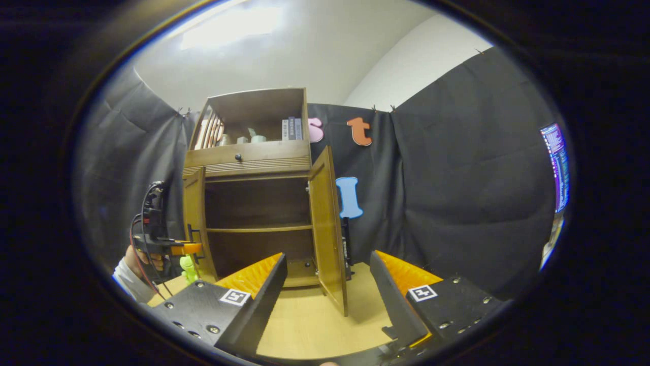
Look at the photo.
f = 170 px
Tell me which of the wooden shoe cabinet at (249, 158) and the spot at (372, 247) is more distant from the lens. The spot at (372, 247).
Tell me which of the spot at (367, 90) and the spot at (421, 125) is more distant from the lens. The spot at (367, 90).
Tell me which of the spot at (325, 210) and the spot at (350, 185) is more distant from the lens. The spot at (350, 185).
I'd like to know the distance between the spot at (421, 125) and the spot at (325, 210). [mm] 1083mm.
